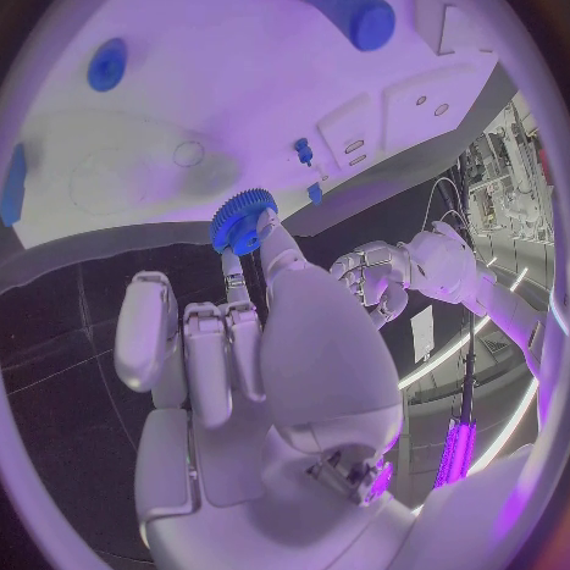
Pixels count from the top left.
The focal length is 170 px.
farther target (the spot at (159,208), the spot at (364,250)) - the spot at (364,250)
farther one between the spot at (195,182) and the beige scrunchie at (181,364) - not visible
